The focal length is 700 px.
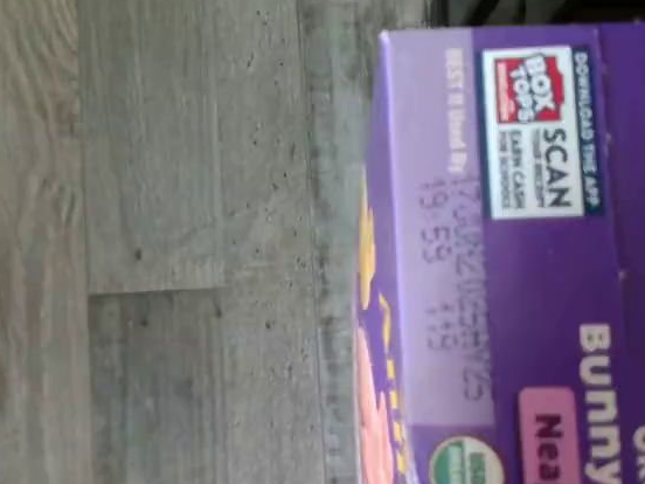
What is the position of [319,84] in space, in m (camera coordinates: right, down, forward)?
(-0.002, -0.103, 0.467)

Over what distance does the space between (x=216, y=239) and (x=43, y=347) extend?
0.125 meters

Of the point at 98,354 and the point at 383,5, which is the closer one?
the point at 98,354

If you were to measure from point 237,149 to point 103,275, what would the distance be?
0.383ft

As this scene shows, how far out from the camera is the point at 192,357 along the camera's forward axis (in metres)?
0.442

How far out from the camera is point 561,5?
260 millimetres

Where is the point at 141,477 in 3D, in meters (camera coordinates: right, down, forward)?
(-0.111, 0.145, 0.432)

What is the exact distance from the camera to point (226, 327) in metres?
0.445

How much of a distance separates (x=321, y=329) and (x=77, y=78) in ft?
0.733

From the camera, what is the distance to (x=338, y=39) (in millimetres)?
471

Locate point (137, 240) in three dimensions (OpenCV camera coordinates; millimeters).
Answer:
(-117, -1, 449)

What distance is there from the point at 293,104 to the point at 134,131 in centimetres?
10.4

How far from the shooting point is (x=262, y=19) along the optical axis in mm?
470

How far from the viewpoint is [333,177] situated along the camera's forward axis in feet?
1.512

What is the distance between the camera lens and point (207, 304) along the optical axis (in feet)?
1.465

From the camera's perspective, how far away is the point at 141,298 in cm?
44.5

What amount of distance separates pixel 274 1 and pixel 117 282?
209 millimetres

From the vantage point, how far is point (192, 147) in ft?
1.502

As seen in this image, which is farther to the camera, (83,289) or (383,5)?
(383,5)

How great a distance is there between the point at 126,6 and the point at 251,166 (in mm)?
131
